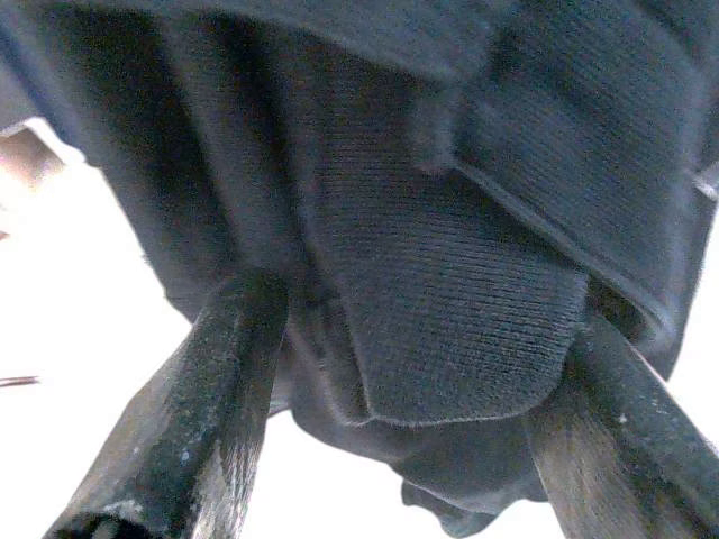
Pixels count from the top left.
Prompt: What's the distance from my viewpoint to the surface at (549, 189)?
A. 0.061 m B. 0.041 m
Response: A

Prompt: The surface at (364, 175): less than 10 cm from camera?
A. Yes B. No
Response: A

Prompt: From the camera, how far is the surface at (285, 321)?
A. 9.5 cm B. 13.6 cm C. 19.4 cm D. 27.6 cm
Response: A

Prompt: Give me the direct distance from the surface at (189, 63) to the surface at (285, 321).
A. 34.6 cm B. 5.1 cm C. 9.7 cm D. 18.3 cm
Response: B

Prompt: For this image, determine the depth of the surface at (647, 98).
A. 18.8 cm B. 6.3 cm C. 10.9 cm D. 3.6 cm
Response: B

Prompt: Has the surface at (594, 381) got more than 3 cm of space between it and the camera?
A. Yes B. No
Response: A

